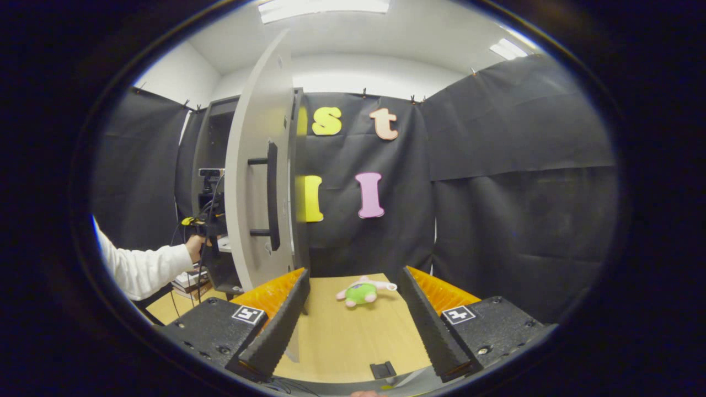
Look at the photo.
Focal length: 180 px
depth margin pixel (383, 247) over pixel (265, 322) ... 103.7 centimeters.
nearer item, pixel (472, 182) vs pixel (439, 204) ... Pixel (472, 182).
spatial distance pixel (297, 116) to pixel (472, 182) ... 89.0 centimeters.
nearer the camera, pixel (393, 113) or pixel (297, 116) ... Pixel (297, 116).
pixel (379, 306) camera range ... 63.3 centimeters.
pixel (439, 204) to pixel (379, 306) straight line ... 78.2 centimeters.
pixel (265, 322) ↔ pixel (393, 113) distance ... 133.4 centimeters.
